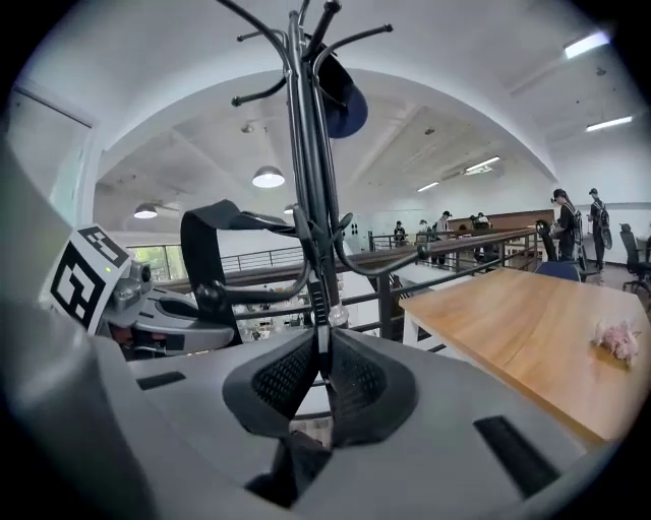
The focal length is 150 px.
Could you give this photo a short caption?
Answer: Gripper at a coat stand in a workspace
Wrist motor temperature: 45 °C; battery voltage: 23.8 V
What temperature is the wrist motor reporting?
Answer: 45 °C
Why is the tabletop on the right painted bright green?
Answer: It isn't green; it's light brown wood.
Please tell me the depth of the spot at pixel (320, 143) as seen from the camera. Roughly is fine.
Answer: 17 cm, roughly.
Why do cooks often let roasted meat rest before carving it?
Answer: Resting helps the meat hold on to its juices, so less runs out when it is cut.
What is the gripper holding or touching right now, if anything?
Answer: A black strap-like loop, it seems
